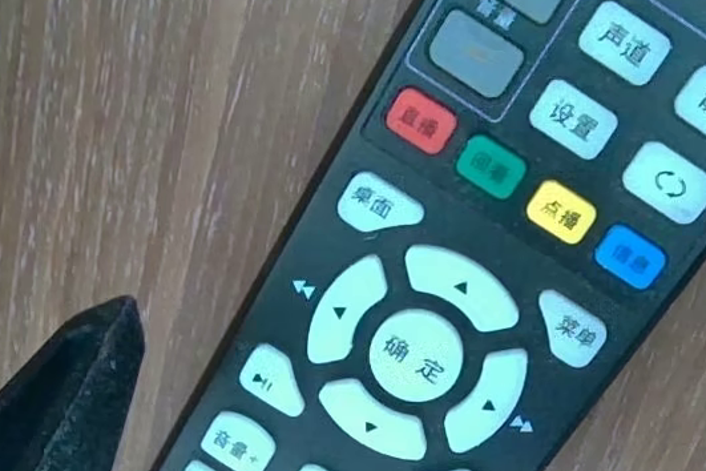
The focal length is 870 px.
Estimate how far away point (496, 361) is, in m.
0.119
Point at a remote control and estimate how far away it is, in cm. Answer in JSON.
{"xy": [650, 8], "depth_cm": 10.1}
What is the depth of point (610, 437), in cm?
13.8
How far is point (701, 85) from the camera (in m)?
0.102
